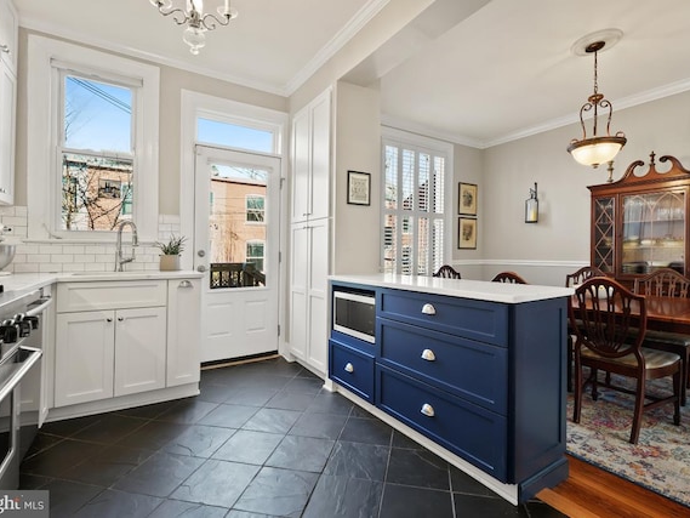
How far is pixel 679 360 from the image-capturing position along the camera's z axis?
2.31 meters

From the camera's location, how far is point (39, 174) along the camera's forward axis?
284 cm

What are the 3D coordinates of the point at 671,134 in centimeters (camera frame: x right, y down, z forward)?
(337, -129, 370)

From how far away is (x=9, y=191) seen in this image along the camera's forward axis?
2635mm

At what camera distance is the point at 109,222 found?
3.14 meters

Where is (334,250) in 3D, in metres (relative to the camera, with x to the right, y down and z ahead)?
(-0.09, -0.07, 2.98)

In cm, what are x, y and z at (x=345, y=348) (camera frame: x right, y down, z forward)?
(0, 67, 272)

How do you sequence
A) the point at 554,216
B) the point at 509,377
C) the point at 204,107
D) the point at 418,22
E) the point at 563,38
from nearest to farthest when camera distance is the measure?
the point at 509,377, the point at 418,22, the point at 563,38, the point at 204,107, the point at 554,216

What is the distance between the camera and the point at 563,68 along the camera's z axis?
3.36m

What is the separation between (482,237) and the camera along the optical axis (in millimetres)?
5711

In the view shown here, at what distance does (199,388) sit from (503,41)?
374 centimetres

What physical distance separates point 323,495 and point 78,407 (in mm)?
1838

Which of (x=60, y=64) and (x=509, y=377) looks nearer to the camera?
(x=509, y=377)

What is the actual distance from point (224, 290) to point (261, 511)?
233 centimetres

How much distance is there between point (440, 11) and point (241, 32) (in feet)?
5.31

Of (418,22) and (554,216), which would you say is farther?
(554,216)

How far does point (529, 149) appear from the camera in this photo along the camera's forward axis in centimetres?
503

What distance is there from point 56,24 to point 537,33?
373cm

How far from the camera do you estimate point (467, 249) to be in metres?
5.55

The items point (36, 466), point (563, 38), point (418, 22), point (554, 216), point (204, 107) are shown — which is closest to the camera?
point (36, 466)

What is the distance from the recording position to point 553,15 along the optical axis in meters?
2.63

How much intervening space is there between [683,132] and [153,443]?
530 cm

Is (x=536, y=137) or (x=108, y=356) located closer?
(x=108, y=356)
